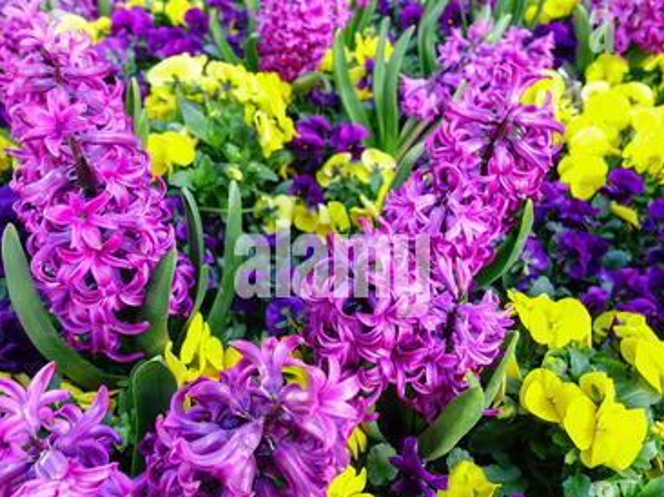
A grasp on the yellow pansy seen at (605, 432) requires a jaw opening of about 3 centimeters.
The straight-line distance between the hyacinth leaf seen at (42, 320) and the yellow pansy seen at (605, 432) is 24 centimeters.
